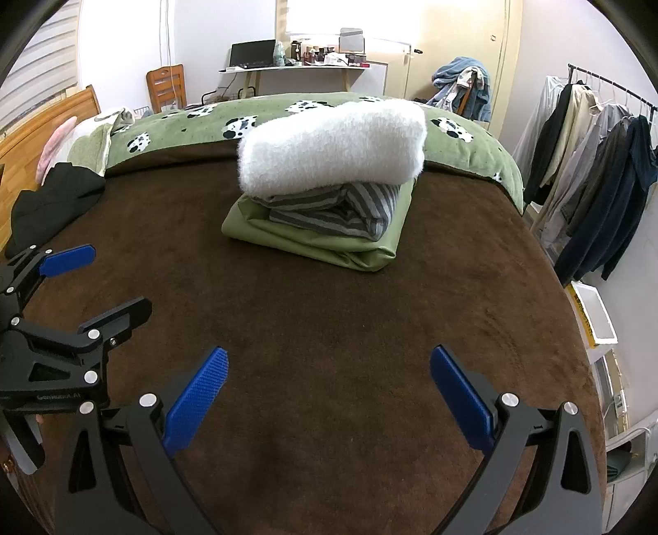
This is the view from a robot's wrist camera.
Question: From the camera's viewpoint, is the wooden chair located at (167, 87) closer in than the fluffy white garment located at (333, 148)? Write 1 for yes and 0 for no.
Answer: 0

Question: How far is the desk located at (296, 66) beyond the green spotted quilt located at (271, 108) as seen from the camera? Round it. Tell me briefly.
Answer: Close to 72 centimeters.

Question: What depth does the camera see the brown bed cover located at (329, 313) at? Round it. Tell me briefly.
Answer: Somewhere near 30 centimeters.

Question: Is the surface at (450, 168) more distant from the camera than 40 centimeters? Write 1 for yes and 0 for no.
Answer: 1

Question: From where the camera stands, is the surface at (290, 393) or the surface at (274, 207) closer? Tell me briefly.
Answer: The surface at (290, 393) is in front.

Question: Could you work out the distance between the fluffy white garment located at (333, 148) and the green spotted quilt located at (271, 108)? Round it. Tell me briefly.
Answer: That's roughly 42 centimeters.

